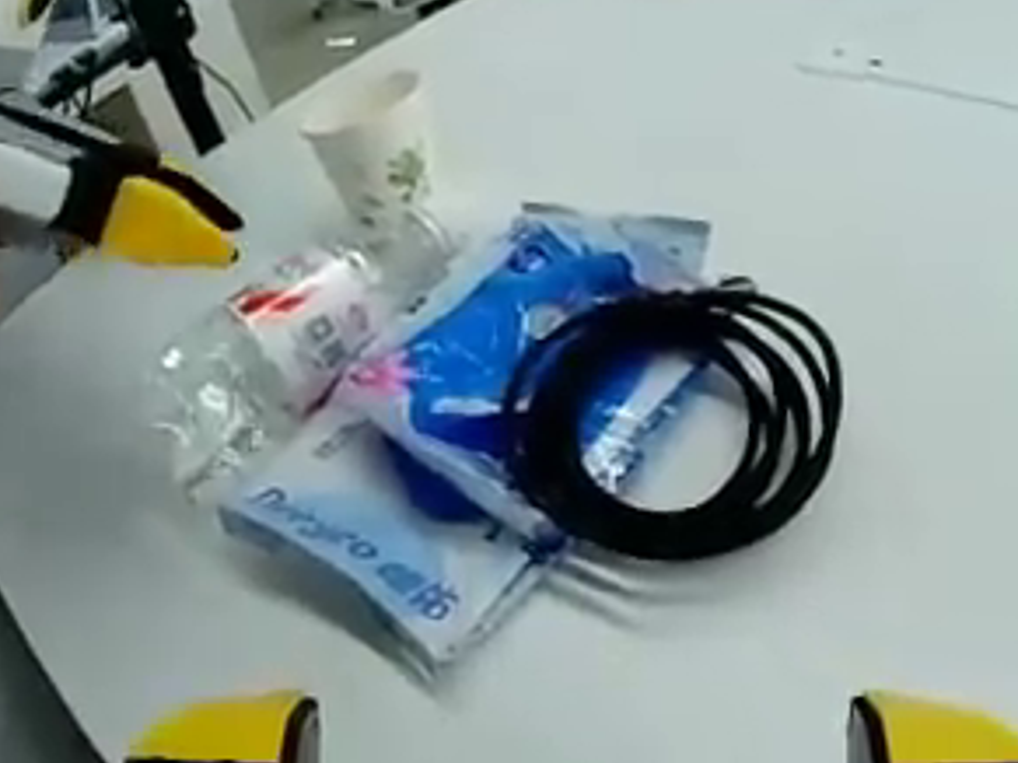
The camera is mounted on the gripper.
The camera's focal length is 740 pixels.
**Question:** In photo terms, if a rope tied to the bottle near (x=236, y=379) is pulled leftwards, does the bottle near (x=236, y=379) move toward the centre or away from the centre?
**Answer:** away from the centre

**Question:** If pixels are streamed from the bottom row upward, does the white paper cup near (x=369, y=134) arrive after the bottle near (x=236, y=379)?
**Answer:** yes

